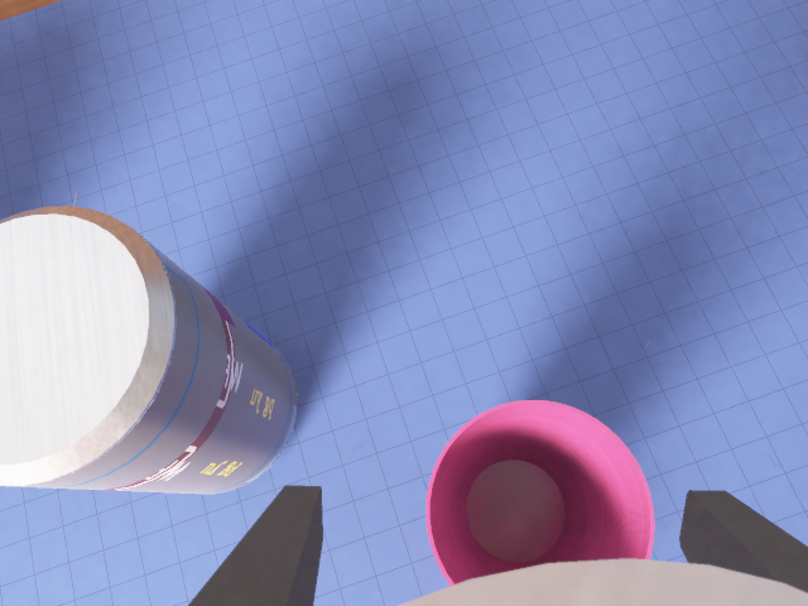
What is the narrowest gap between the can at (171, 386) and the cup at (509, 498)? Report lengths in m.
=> 0.061
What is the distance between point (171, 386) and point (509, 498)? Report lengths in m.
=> 0.135
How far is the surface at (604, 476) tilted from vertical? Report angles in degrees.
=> 6
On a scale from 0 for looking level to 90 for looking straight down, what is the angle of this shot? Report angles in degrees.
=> 72
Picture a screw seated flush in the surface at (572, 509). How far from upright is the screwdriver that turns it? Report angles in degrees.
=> 82
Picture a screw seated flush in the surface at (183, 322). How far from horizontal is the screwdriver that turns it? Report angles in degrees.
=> 0
